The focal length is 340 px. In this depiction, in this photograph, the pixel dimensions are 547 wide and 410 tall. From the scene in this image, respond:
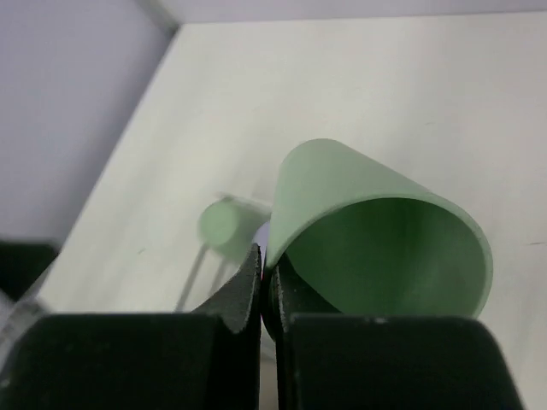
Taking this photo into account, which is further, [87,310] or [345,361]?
[87,310]

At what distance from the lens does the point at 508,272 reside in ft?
1.187

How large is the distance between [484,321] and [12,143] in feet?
2.641

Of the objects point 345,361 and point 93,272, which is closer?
point 345,361

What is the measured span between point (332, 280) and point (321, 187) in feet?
0.212

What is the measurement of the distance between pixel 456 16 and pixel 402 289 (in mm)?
513

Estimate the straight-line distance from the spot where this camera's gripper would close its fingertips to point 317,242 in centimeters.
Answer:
6.0

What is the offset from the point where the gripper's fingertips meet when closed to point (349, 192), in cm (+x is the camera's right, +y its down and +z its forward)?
(3.0, -2.6, -2.7)

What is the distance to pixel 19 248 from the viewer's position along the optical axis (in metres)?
0.290

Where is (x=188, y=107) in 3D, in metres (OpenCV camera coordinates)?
(-0.174, -0.206, 0.696)

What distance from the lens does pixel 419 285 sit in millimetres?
158

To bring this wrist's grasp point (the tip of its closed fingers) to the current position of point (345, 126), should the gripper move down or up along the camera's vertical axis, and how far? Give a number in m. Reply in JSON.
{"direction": "up", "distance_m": 0.142}

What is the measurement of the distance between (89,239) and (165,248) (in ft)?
0.703

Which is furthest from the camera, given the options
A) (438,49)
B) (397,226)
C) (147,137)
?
(147,137)

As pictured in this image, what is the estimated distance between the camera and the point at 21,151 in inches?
25.26

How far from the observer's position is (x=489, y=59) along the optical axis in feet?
1.486

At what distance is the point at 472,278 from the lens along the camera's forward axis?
13.3cm

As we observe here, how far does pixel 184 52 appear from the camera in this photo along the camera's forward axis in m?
0.773

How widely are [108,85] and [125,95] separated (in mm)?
44

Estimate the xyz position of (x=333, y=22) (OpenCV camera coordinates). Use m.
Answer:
(0.112, -0.333, 0.603)

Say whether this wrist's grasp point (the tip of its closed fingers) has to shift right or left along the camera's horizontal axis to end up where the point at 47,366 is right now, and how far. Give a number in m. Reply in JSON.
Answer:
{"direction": "left", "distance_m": 0.019}

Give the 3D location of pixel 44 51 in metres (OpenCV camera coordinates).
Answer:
(-0.432, -0.294, 0.629)

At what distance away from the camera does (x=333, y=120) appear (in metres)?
0.528

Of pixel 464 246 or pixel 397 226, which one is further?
pixel 397 226

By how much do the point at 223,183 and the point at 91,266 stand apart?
324mm

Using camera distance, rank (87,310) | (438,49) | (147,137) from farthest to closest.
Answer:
(147,137)
(87,310)
(438,49)

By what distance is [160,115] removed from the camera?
2.387 ft
